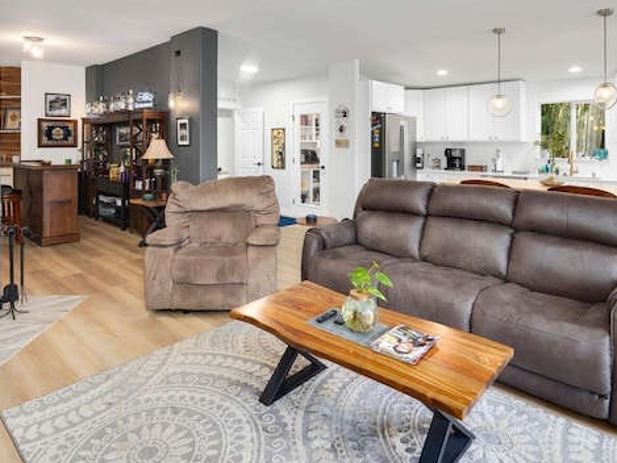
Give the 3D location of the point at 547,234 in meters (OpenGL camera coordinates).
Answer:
(1.49, -0.02, -2.92)

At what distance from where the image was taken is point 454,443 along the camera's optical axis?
6.36 feet

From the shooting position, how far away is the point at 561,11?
4.20 m

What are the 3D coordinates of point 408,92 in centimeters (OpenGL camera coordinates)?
(186, 261, -853)

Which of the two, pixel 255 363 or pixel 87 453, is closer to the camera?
pixel 87 453

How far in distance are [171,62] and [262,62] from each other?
1.56 metres

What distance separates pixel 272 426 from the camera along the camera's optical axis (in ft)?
6.77

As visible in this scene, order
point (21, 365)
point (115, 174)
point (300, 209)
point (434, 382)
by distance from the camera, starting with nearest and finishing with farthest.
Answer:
point (434, 382) → point (21, 365) → point (115, 174) → point (300, 209)

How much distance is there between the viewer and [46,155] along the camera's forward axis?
725 cm

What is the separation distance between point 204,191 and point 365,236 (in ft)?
4.61

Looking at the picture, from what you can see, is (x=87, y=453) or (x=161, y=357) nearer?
(x=87, y=453)

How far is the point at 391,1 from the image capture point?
402 cm

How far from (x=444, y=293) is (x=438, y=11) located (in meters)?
2.91

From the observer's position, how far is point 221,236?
12.3ft

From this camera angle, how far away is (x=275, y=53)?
19.8ft

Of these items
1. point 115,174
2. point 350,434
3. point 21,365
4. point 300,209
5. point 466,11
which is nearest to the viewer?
point 350,434

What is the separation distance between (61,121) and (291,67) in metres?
3.94

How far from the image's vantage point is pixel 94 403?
7.18 feet

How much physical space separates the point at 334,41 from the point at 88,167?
15.2ft

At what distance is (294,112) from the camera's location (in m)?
7.99

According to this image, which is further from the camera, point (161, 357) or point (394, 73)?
point (394, 73)

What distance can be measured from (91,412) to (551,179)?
4.81m

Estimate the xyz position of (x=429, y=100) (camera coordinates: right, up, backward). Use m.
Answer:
(2.25, 2.46, -8.53)
